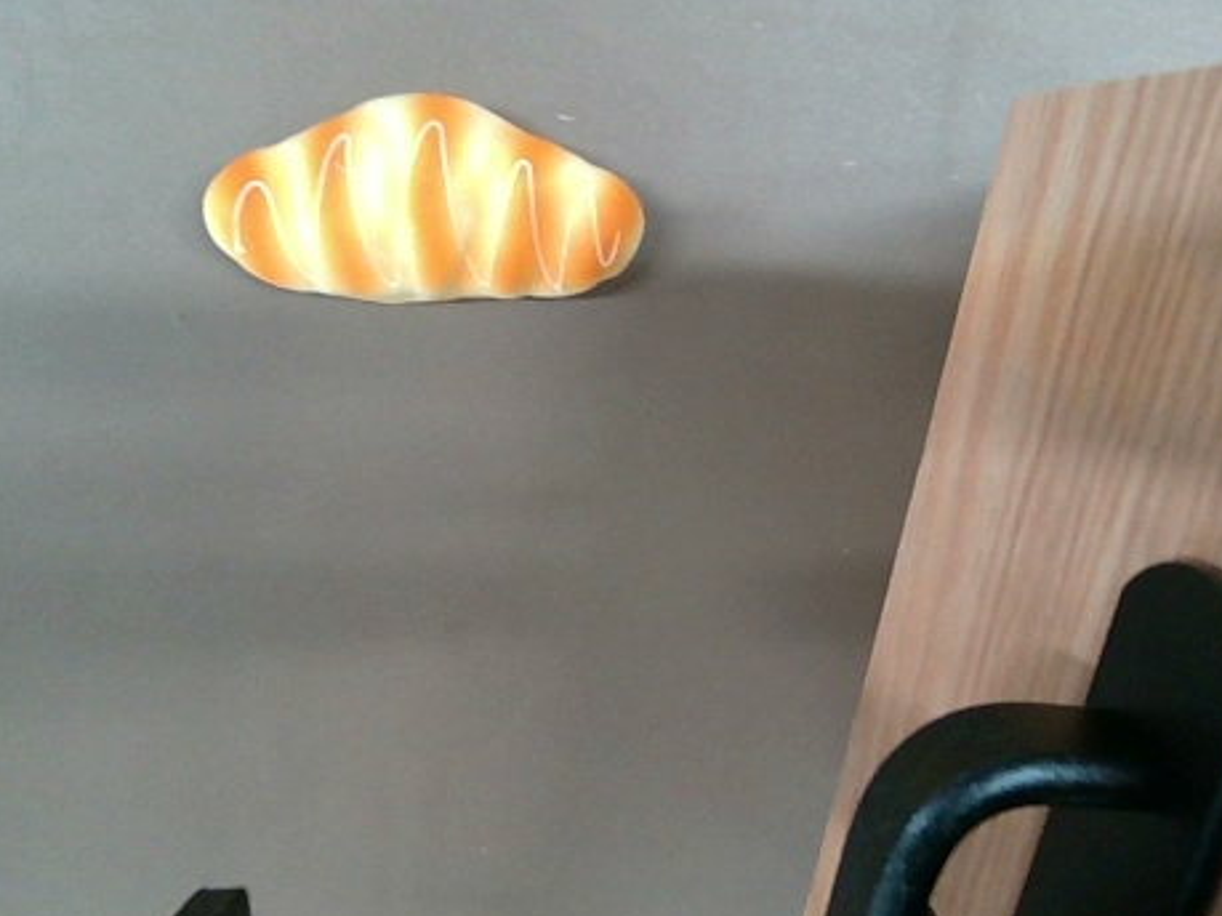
In this photo, of the croissant and the black handle, the one closer to the camera is the black handle.
The length of the croissant is about 13.5 centimeters.
Side to side, the width of the croissant is about 6.1 centimeters.
